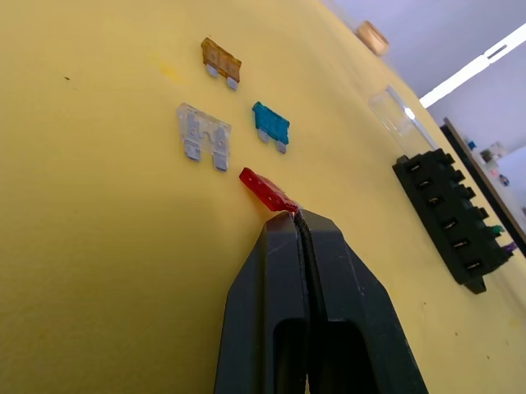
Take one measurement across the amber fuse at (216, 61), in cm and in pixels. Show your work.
True size ≈ 2.1 cm
Edge pixels: (202, 51), (239, 78)
Apparent size = √((239 - 202)² + (78 - 51)²) = 46 px
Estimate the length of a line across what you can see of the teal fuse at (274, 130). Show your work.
True size ≈ 2.1 cm
Edge pixels: (253, 116), (288, 139)
Apparent size = √((288 - 253)² + (139 - 116)²) = 42 px
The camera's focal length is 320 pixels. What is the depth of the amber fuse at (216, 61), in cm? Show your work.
Depth = focal length · true size / apparent size = 320 · 2.1 / 46 = 14.6 cm
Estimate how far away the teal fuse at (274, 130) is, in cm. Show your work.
Depth = focal length · true size / apparent size = 320 · 2.1 / 42 = 16.0 cm
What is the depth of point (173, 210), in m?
0.092
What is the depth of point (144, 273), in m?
0.078
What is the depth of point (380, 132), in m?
0.321
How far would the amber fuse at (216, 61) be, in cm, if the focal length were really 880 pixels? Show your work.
Depth = focal length · true size / apparent size = 880 · 2.1 / 46 = 40.2 cm
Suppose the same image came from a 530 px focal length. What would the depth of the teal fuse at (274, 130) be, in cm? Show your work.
Depth = focal length · true size / apparent size = 530 · 2.1 / 42 = 26.5 cm
